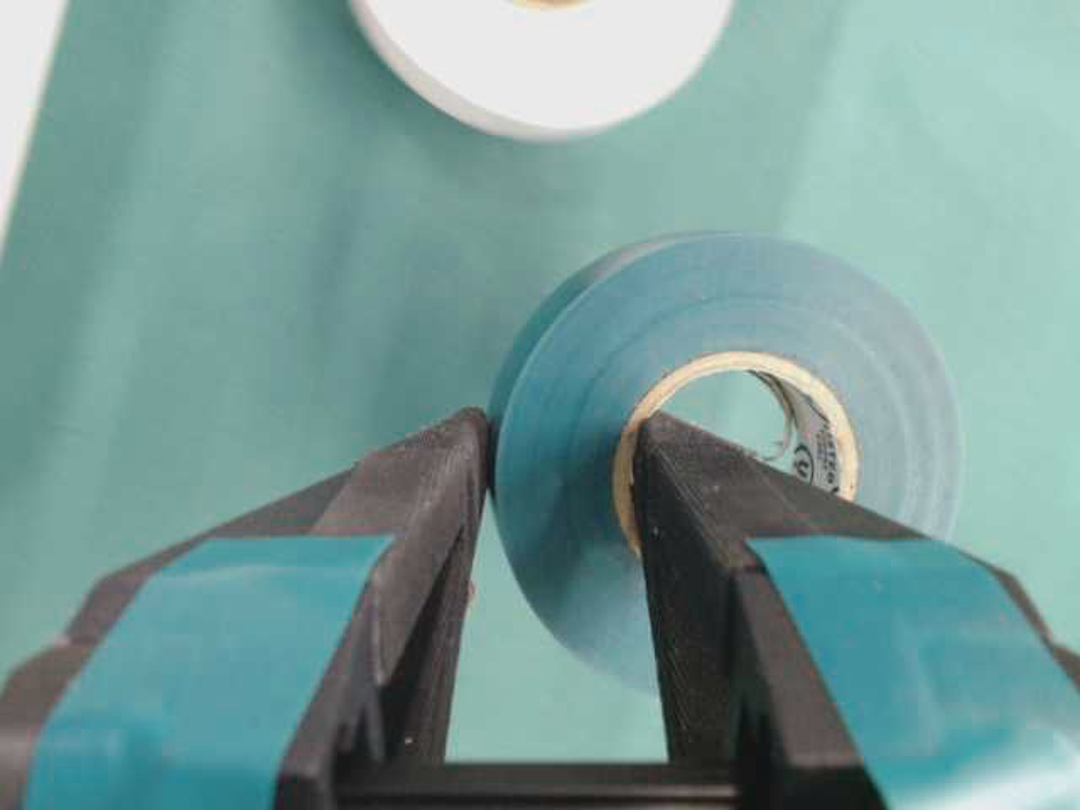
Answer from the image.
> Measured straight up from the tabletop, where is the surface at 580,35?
Relative to the tabletop, the height of the surface at 580,35 is 1.9 centimetres.
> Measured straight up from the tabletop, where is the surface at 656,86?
Relative to the tabletop, the height of the surface at 656,86 is 1.9 centimetres.
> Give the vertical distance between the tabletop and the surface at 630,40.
The surface at 630,40 is 1.9 centimetres above the tabletop.
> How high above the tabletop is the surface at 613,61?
Relative to the tabletop, the height of the surface at 613,61 is 1.9 centimetres.
